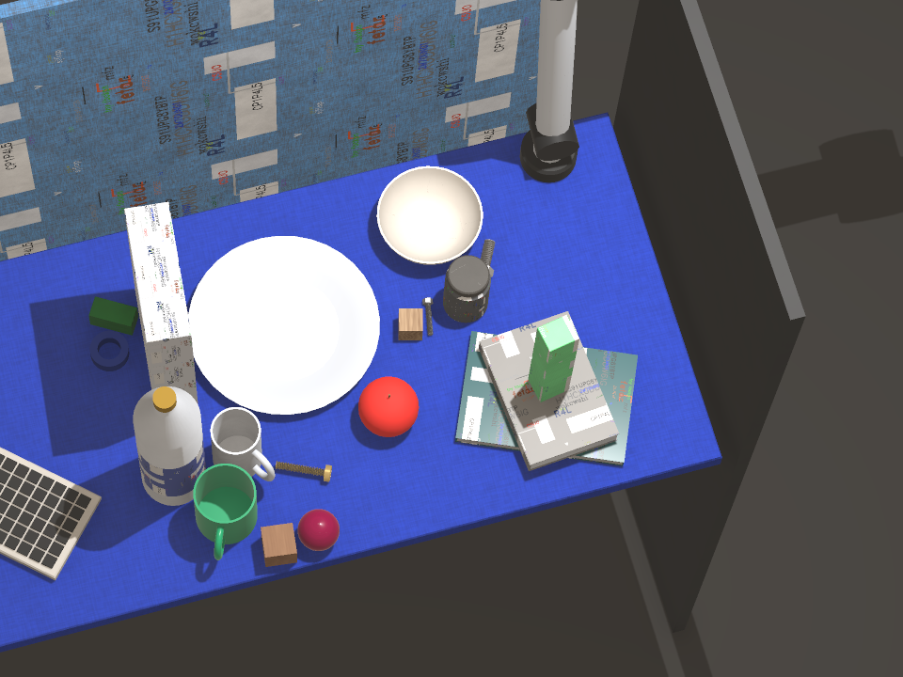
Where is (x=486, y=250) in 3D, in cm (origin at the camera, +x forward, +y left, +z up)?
(458.3, -4.9, 12.3)

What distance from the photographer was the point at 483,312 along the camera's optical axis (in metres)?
4.55

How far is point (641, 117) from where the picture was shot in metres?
4.57

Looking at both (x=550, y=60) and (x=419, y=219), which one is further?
(x=419, y=219)

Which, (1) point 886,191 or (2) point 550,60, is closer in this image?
(2) point 550,60

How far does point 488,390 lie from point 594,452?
0.559 feet

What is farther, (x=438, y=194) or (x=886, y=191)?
(x=886, y=191)

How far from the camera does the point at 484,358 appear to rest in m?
4.51

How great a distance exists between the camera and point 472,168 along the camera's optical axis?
4646mm

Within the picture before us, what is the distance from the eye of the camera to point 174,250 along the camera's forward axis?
427.2cm

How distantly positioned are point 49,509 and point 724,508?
980mm

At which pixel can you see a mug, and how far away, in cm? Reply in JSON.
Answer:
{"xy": [239, 442], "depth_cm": 448.1}

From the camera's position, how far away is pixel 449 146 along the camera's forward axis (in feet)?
17.37

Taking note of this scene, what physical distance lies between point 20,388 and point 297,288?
409mm

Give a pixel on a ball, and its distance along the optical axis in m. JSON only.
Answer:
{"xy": [318, 529], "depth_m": 4.387}

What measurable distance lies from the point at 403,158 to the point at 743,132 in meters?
0.68

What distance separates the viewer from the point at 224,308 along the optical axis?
14.918 feet

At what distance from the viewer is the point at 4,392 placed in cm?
449.8

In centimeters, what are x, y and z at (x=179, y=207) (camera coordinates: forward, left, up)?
(521.5, 43.4, 20.9)
